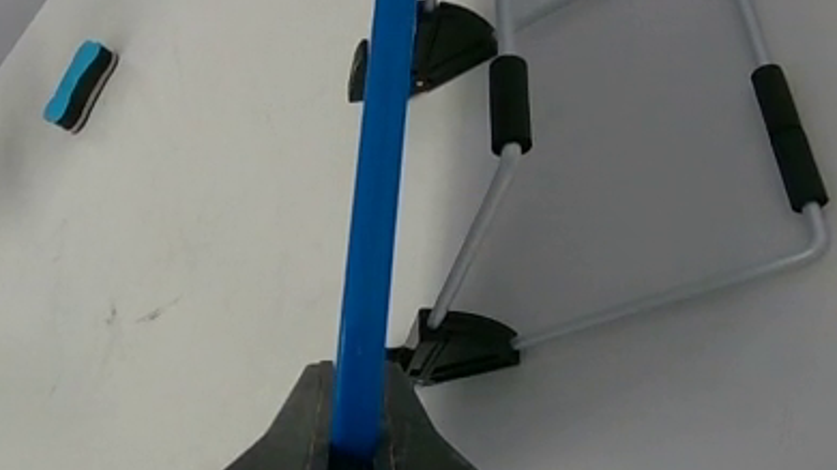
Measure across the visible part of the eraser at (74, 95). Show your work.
Actual size: about 6.9 cm
Opposite edges: (59, 125), (102, 45)
Apparent size = sqrt((102 - 59)^2 + (125 - 45)^2) = 91 px
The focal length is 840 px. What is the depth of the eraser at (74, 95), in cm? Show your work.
Depth = focal length * actual size / apparent size = 840 * 6.9 / 91 = 63.7 cm
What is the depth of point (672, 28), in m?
0.32
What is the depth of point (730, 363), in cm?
25.8
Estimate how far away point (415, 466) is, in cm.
9.6
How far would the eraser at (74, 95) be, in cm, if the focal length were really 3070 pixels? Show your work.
Depth = focal length * actual size / apparent size = 3070 * 6.9 / 91 = 232.8 cm
